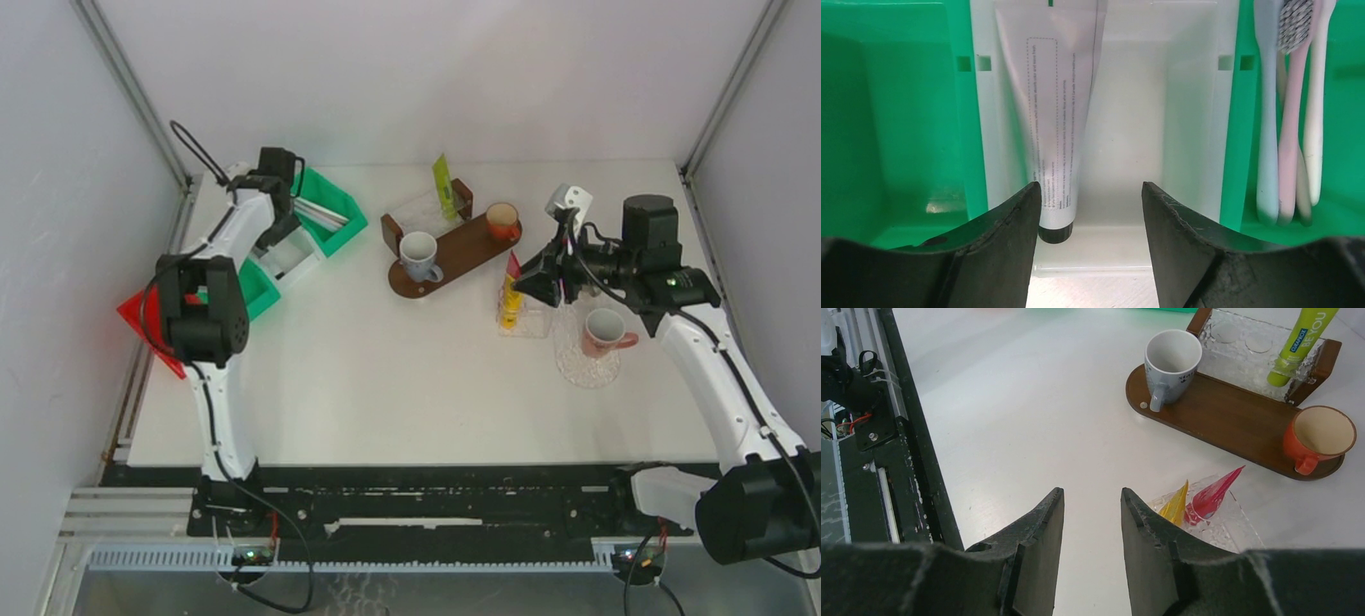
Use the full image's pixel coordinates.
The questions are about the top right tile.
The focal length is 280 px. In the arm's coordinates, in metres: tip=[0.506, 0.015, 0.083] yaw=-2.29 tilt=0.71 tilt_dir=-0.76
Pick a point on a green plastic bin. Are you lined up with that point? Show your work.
Green plastic bin: at (1347, 129)
Going straight down, the gripper lands at: (1089, 164)
Offset right in the image ≈ 0.180 m
Offset up in the image ≈ 0.027 m
Image right, in the arm's axes = (cos(yaw), sin(yaw)) = (cos(-2.29), sin(-2.29)) = (-0.659, -0.752)
Image up, in the arm's axes = (-sin(yaw), cos(yaw)) = (0.752, -0.659)
Move = offset right · image right + offset up · image up = 0.180 · (-0.659, -0.752) + 0.027 · (0.752, -0.659) = (-0.098, -0.153) m
New position = tip + move = (0.506, 0.015) + (-0.098, -0.153) = (0.408, -0.138) m
Length of the move = √((-0.098)² + (-0.153)²) = 0.182 m
Lined up (within 0.02 m)? 0.182 ≥ 0.02, so no
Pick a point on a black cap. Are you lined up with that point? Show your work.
Black cap: at (1056, 234)
Going straight down, the gripper lands at: (1089, 164)
Offset right in the image ≈ -0.025 m
Offset up in the image ≈ -0.044 m
Image right, in the arm's axes = (cos(yaw), sin(yaw)) = (cos(-2.29), sin(-2.29)) = (-0.659, -0.752)
Image up, in the arm's axes = (-sin(yaw), cos(yaw)) = (0.752, -0.659)
Move = offset right · image right + offset up · image up = -0.025 · (-0.659, -0.752) + (-0.044) · (0.752, -0.659) = (-0.017, 0.048) m
New position = tip + move = (0.506, 0.015) + (-0.017, 0.048) = (0.489, 0.063) m
Length of the move = √((-0.017)² + 0.048²) = 0.051 m
Lined up (within 0.02 m)? 0.051 ≥ 0.02, so no
